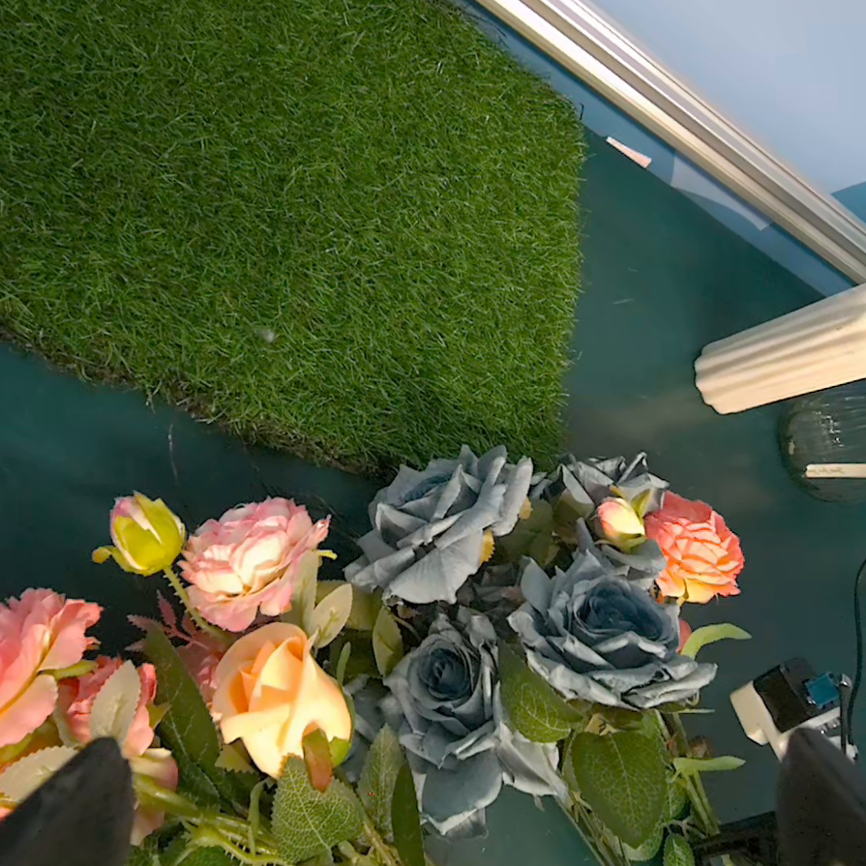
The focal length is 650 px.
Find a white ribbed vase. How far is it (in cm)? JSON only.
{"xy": [863, 331], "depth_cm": 42.6}
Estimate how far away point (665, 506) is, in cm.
39.8
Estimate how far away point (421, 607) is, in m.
0.337
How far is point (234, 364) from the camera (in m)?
0.341
